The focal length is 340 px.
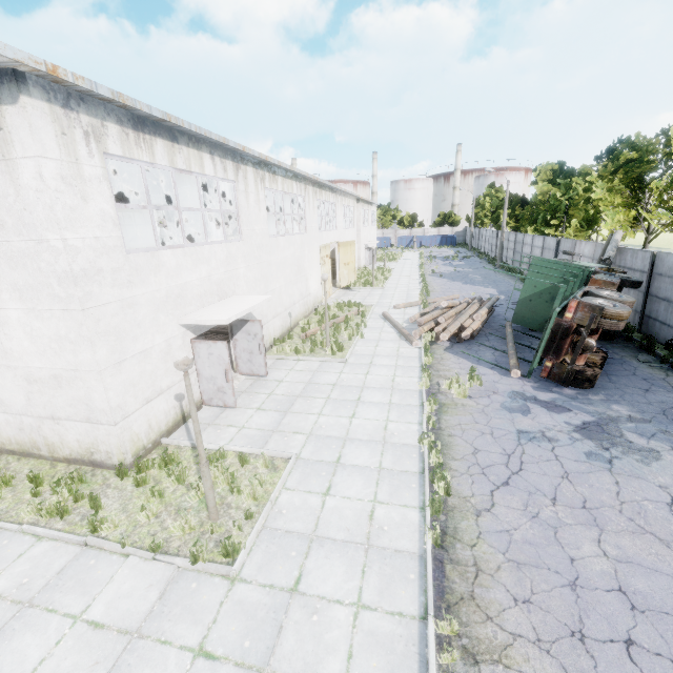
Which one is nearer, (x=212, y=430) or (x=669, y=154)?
(x=212, y=430)

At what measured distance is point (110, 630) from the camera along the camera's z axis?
4809mm

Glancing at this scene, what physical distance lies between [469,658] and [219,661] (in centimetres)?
325

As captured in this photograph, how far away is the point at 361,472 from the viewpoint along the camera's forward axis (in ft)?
25.1

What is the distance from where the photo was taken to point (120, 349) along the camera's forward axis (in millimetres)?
7637

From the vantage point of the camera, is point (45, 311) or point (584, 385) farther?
point (584, 385)

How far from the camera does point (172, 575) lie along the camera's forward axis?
18.2 ft

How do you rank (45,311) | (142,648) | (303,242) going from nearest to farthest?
(142,648) < (45,311) < (303,242)

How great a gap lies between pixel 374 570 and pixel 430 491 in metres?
2.13

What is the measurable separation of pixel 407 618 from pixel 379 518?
5.69ft

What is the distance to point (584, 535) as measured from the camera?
5930 mm

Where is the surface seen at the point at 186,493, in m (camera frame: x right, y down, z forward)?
(-3.23, 3.39, 7.25)

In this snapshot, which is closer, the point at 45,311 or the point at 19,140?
the point at 19,140

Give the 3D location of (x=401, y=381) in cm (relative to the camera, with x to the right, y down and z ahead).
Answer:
(230, 159, 1195)

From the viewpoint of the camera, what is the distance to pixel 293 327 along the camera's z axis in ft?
60.8

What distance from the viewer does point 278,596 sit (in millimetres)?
5156

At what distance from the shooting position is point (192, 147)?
32.2 ft

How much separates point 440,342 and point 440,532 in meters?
10.5

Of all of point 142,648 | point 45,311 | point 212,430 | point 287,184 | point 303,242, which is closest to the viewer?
point 142,648

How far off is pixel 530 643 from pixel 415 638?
59.2 inches

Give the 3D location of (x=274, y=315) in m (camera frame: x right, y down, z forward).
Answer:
(-2.92, -0.97, 15.98)

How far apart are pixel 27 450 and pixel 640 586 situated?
1297 cm

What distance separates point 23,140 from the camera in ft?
19.0
